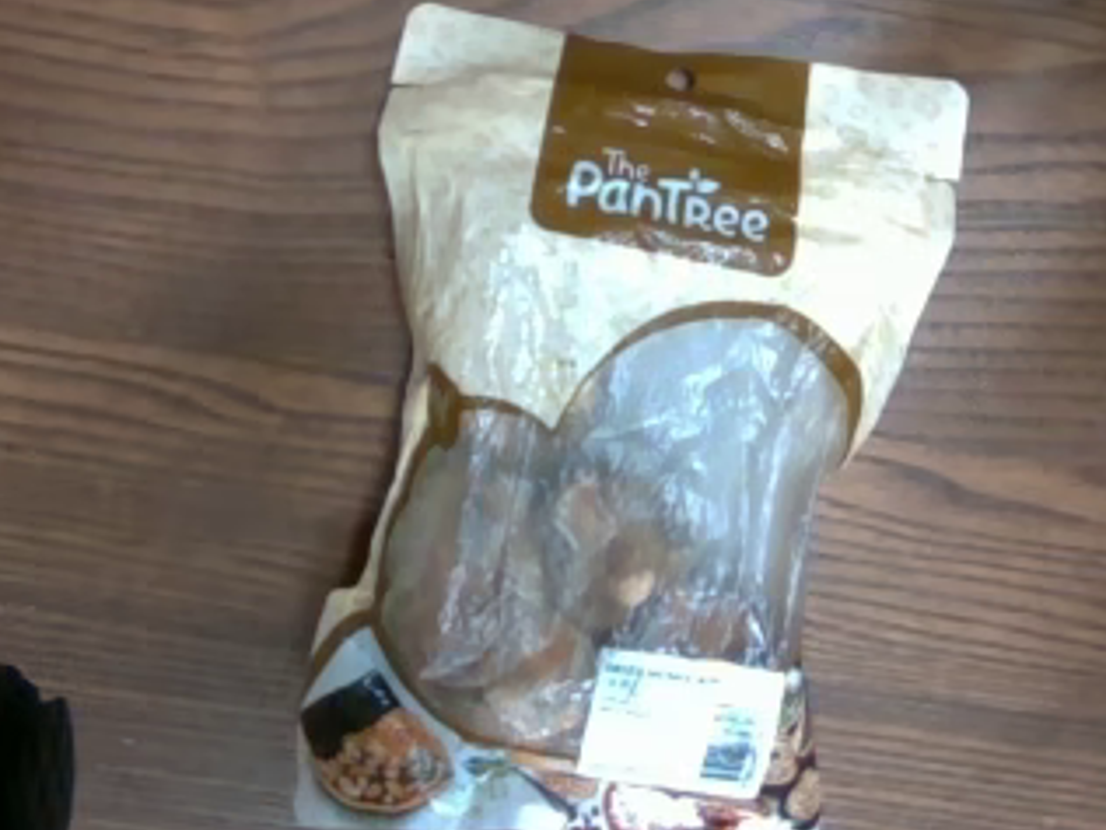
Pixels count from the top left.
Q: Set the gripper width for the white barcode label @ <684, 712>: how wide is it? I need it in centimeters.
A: approximately 4.9 centimeters
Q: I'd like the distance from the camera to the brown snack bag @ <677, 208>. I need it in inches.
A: approximately 11.7 inches
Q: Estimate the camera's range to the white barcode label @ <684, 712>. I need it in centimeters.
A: approximately 29.5 centimeters
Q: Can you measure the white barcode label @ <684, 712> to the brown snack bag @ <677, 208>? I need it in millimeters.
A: approximately 131 millimeters
